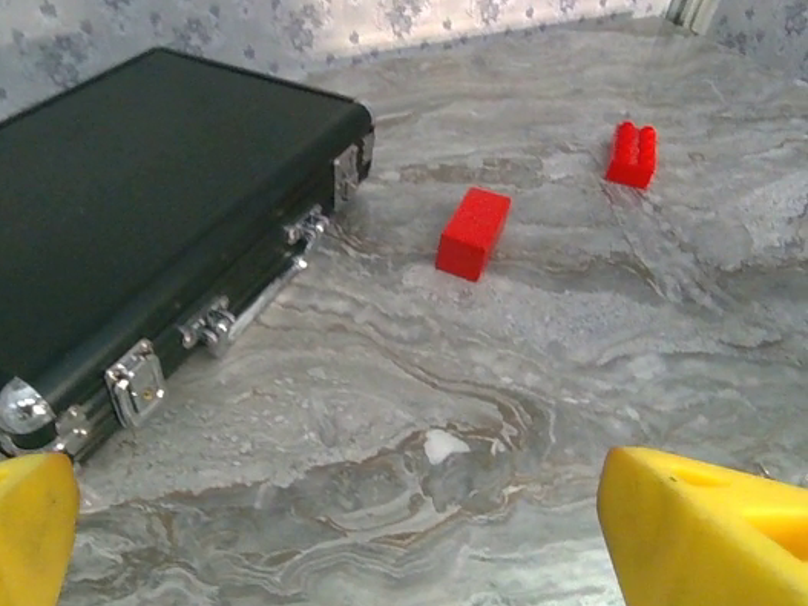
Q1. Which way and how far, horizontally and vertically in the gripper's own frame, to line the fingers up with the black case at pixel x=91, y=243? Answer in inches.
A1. 4.8 to the left, 2.0 down

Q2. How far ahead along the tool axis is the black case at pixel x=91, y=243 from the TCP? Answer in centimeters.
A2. 20.3

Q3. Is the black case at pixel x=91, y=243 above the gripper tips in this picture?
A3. yes

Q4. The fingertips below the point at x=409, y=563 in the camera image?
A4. no

